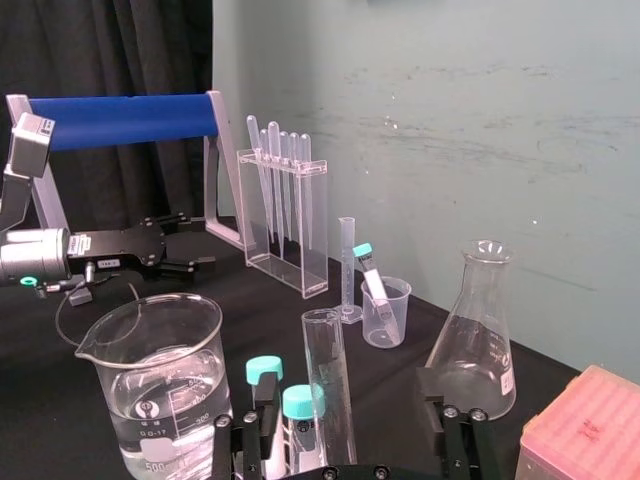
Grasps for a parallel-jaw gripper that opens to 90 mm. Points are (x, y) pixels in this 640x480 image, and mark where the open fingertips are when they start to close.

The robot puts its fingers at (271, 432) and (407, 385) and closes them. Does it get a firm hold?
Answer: No

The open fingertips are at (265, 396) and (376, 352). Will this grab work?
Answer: Yes

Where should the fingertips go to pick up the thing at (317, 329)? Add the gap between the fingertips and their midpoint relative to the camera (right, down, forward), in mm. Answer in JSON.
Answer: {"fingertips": [[286, 388], [365, 366]], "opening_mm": 39, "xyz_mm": [2, 61, 182]}

